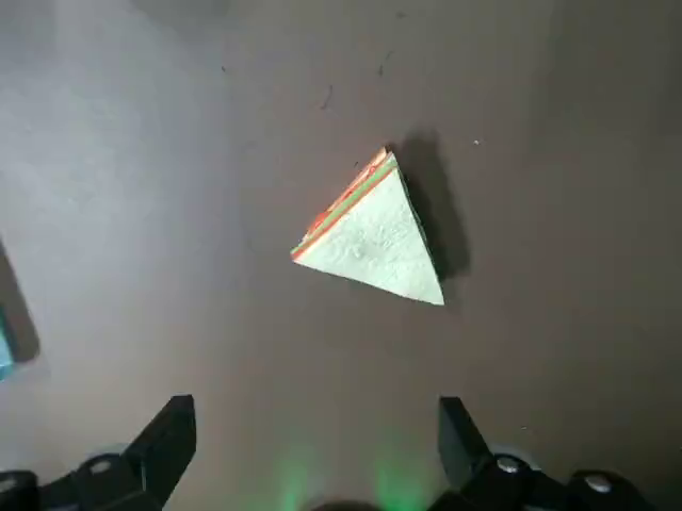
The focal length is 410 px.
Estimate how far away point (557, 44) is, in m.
0.319
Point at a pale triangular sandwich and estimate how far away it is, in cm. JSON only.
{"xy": [366, 240], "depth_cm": 34.3}
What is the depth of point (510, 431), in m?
0.526
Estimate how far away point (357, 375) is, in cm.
47.7
